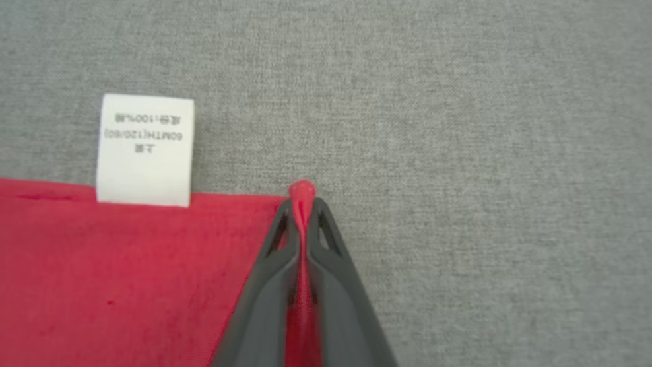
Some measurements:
### Pixel (460,136) closer than the white label near (145,150)?
Nope.

### For this image, determine the depth of pixel (178,65). [cm]
11.9 cm.

### distance camera pixel (530,259)
[cm]
10.9 cm.

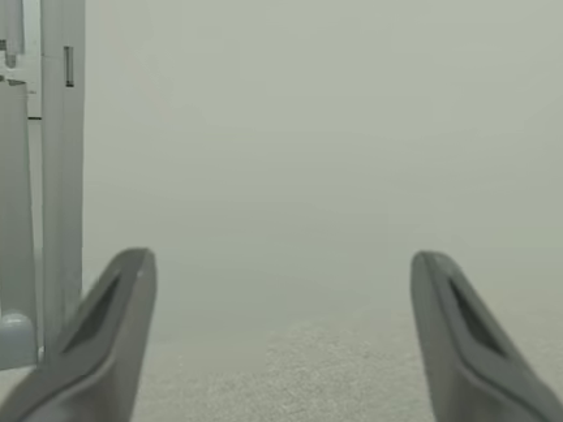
### Pixel (157,224) closer than pixel (429,235)?
Yep.

### For this image, determine the depth of the pale wall near (346,48). [cm]
70.8 cm.

### distance camera pixel (123,8)
[cm]
57.7 cm.

